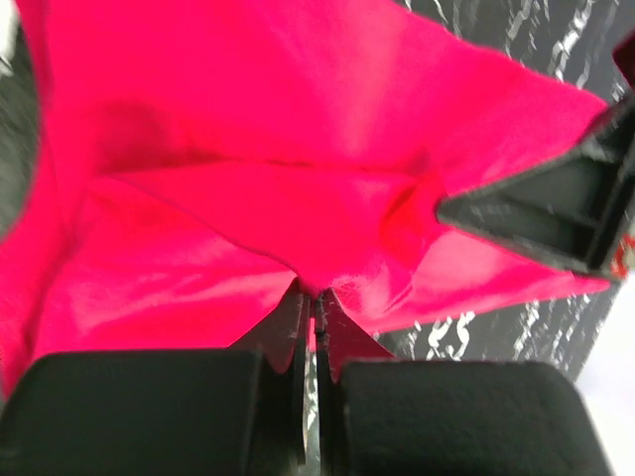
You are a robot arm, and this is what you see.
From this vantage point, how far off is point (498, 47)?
Depth: 28 cm.
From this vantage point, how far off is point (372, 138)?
Depth: 24 cm.
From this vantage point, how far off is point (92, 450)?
Depth: 3 cm.
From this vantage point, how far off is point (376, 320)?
Depth: 30 cm.
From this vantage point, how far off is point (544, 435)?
Depth: 3 cm.
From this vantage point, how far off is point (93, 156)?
Depth: 16 cm.
